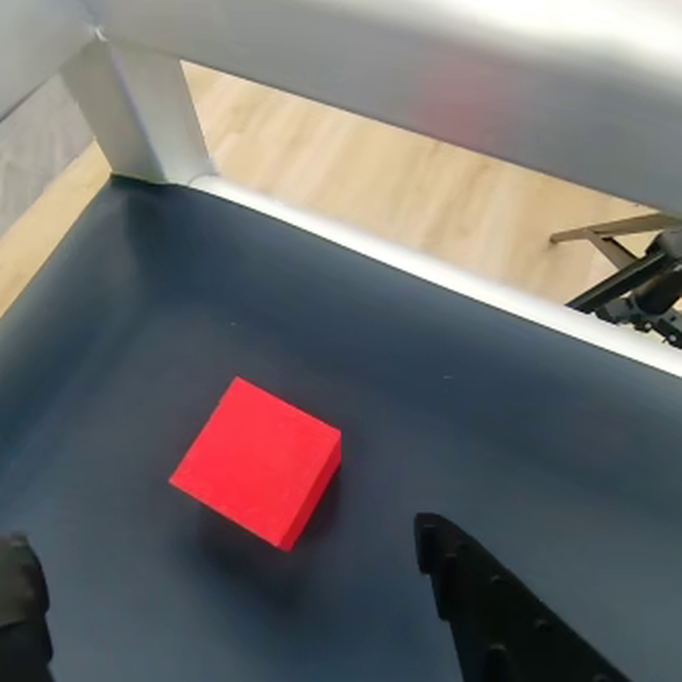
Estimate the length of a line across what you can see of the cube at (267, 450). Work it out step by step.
Actual span ≈ 3.1 cm
Edge pixels: (227, 519), (294, 407)
Apparent span = √((294 - 227)² + (519 - 407)²) = 131 px
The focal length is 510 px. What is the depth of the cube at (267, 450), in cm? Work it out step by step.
Depth = focal length × actual span / apparent span = 510 × 3.1 / 131 = 12.1 cm
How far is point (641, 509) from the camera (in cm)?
14.0
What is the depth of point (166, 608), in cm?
13.4
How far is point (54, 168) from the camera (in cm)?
118.4
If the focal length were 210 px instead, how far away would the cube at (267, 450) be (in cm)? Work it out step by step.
Depth = focal length × actual span / apparent span = 210 × 3.1 / 131 = 5.0 cm
